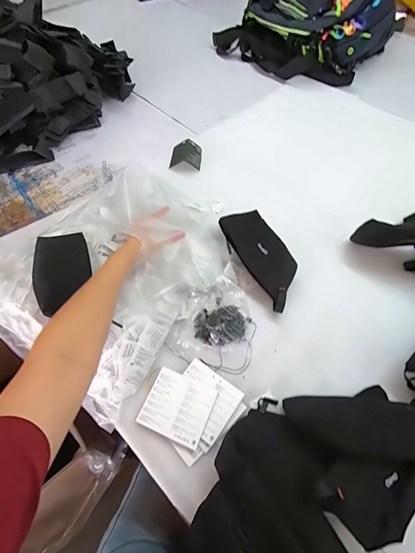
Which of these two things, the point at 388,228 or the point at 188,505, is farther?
the point at 388,228

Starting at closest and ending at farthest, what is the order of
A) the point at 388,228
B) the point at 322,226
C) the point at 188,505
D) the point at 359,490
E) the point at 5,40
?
the point at 359,490
the point at 188,505
the point at 388,228
the point at 322,226
the point at 5,40

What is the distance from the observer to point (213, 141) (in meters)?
0.85

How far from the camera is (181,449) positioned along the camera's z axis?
44.9cm

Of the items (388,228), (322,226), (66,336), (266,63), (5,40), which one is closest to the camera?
(66,336)

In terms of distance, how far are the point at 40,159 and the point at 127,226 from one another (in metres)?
0.44

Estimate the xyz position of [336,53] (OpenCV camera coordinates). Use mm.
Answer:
(430, -746, 1011)

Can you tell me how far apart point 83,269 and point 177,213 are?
0.700 ft

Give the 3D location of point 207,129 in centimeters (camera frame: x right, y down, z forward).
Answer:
(0.1, -43.3, 88.9)

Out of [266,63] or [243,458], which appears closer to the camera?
[243,458]

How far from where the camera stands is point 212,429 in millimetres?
454

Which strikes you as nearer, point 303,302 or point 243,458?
point 243,458

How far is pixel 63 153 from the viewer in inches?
33.04

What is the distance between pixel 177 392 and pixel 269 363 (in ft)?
0.54

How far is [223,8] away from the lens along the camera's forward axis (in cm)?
152.8

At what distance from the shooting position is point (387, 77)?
1204 millimetres

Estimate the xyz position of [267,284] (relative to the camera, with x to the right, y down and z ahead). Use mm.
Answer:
(116, 16, 579)

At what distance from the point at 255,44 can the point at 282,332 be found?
3.668ft

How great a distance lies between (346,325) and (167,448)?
1.239 feet

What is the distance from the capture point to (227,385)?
492 mm

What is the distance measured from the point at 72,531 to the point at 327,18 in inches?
63.73

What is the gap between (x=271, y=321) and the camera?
22.18 inches

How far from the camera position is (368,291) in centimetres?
59.2
